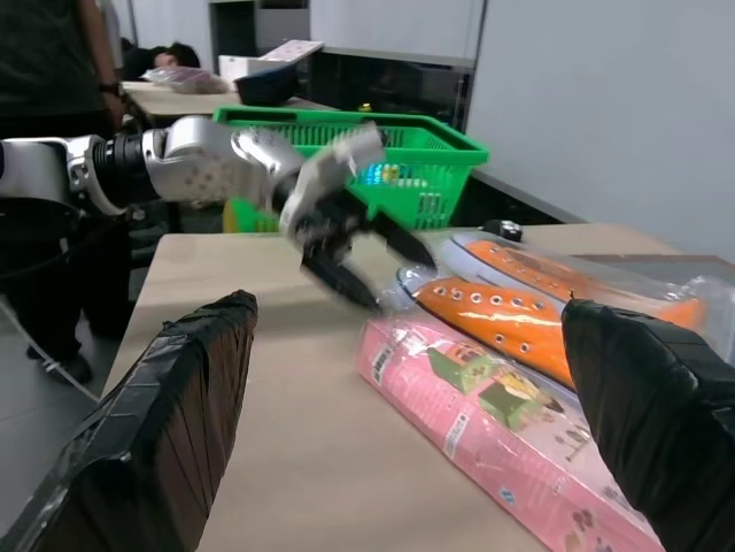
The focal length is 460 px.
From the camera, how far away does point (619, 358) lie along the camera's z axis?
78mm

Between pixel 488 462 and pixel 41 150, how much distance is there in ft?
1.263

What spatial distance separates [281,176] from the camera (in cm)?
36.5

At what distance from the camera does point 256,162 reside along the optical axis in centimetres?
36.5

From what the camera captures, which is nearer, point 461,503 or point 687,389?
point 687,389

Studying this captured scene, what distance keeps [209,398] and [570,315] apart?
0.247 ft

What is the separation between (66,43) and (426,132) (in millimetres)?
836

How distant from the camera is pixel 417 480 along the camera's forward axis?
29.7 cm

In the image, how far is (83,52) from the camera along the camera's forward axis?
1025 millimetres

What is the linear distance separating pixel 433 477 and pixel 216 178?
278 millimetres

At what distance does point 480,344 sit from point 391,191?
0.350 metres

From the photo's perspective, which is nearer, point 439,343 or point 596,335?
point 596,335

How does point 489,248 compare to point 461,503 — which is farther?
point 489,248

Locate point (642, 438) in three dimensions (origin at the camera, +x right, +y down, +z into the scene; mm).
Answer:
(45, 26, 72)

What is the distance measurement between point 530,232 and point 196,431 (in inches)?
27.66

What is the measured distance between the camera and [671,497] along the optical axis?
0.218 feet

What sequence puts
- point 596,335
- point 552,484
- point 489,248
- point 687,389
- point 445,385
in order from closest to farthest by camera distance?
1. point 687,389
2. point 596,335
3. point 552,484
4. point 445,385
5. point 489,248

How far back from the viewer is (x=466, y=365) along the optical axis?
12.68 inches

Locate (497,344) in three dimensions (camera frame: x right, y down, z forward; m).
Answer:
(0.112, 0.058, 0.377)

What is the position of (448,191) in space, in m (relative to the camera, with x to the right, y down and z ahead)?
(0.132, -0.130, 0.703)

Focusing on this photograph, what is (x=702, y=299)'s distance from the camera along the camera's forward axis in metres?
0.376

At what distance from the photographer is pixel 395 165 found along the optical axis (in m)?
0.663

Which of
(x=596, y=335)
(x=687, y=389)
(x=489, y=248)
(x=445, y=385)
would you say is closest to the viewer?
(x=687, y=389)
